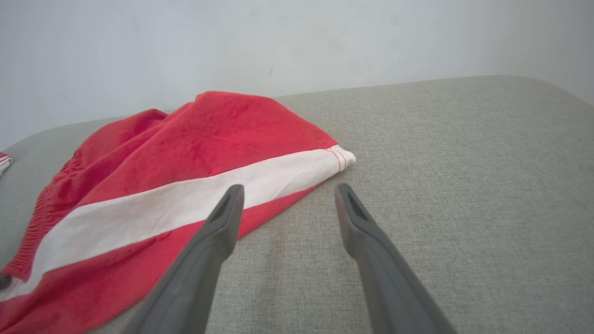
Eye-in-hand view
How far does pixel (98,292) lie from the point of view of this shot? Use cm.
15.6 cm.
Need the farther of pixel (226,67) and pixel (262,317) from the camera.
Pixel (226,67).
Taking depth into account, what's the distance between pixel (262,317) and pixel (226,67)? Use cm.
53.2 cm.
